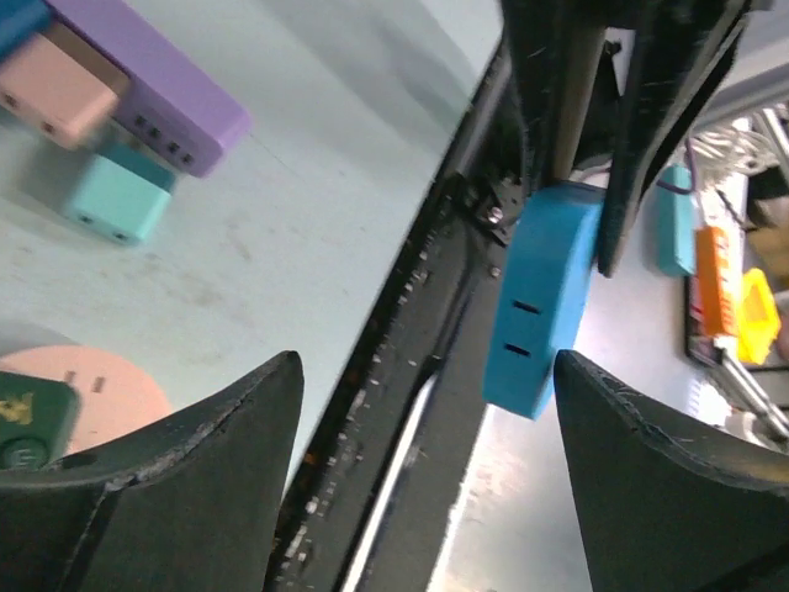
Input: Discarding the one that sits higher in the picture, which of the plug at 122,395 or the socket at 184,116 is kept?
Output: the plug
Input: If the socket at 184,116 were pushed to the right in the image, would it end up nearer the photo's centre?
Output: yes
Input: Within the frame, could more equal-width items be lined up side by side to the left of the plug at 122,395 than to its right?
Output: no
